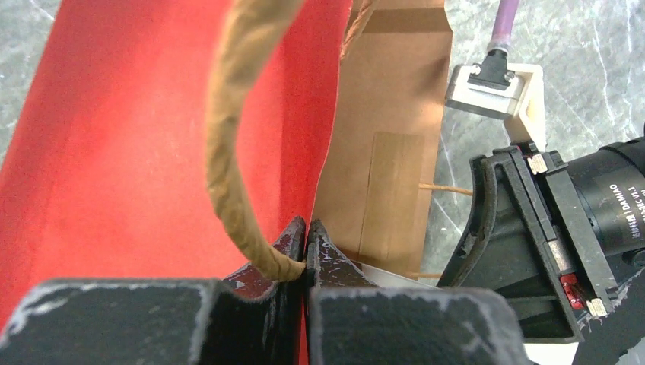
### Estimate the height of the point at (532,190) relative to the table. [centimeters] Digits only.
17.7

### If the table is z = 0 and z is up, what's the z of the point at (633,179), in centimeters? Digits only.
18.2

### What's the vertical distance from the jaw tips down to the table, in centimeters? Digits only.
17.7

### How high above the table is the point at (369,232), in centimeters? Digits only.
5.8

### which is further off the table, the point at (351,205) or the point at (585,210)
point at (585,210)

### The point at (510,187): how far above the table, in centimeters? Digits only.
17.0

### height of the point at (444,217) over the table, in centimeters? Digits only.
0.0

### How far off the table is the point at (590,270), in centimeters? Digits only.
17.5

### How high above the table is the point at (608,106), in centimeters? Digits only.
0.0

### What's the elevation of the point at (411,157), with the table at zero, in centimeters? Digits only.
7.4

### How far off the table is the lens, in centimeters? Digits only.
32.7

